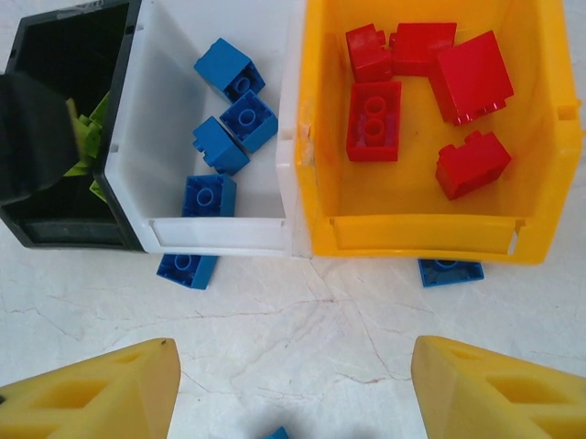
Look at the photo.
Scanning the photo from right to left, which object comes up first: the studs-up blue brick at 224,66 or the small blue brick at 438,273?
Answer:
The small blue brick
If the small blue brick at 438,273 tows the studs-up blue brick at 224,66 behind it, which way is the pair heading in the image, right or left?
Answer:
Right
